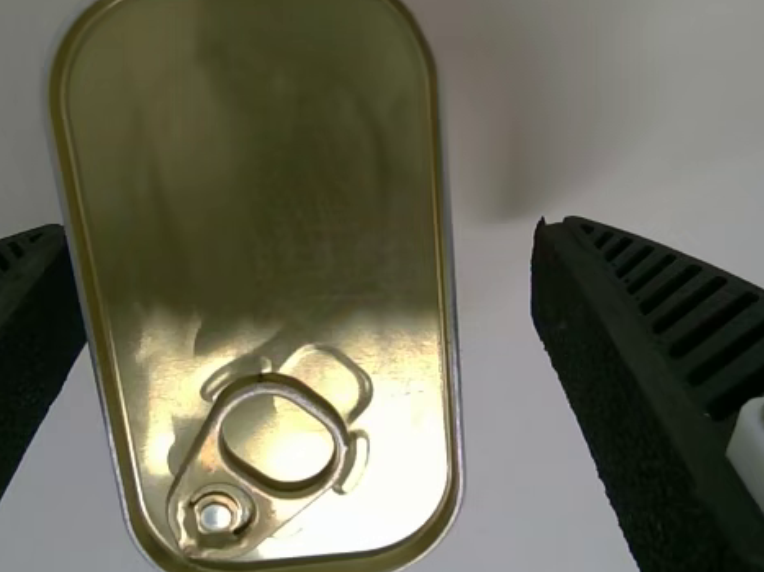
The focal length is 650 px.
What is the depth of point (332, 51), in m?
0.090
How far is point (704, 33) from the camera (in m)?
0.142
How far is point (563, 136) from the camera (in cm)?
14.4
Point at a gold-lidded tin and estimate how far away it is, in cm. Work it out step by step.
Location: (244, 164)
Opposite edges: (80, 295), (450, 259)
Size in pixels = √((450 − 80)² + (295 − 259)²) = 372 px
Actual size ≈ 5.6 cm
Distance from the camera = focal length × actual size ÷ size in pixels = 650 × 5.6 ÷ 372 = 9.8 cm
